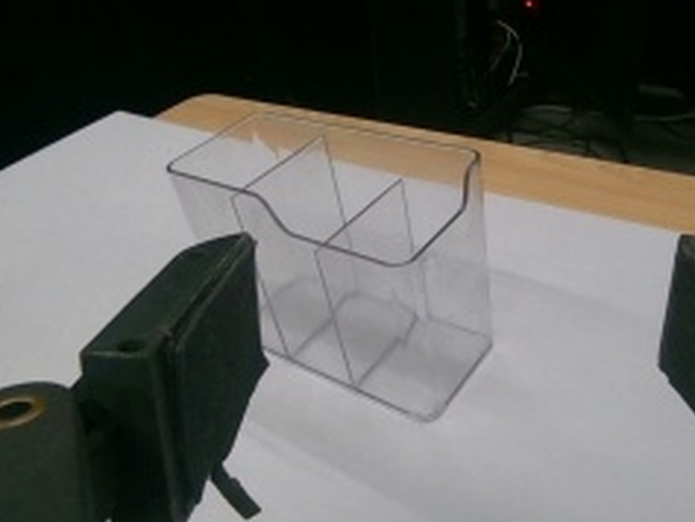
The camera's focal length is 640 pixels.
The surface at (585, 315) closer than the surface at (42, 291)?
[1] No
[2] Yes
2
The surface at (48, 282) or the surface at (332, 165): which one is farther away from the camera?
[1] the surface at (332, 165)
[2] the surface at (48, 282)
2
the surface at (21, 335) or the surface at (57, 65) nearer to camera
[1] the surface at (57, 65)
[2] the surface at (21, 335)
2
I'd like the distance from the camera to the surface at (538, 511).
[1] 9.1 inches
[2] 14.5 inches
1
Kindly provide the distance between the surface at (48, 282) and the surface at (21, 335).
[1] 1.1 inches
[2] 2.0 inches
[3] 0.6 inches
2
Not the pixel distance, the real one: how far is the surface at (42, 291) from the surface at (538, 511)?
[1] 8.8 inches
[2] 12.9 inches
2
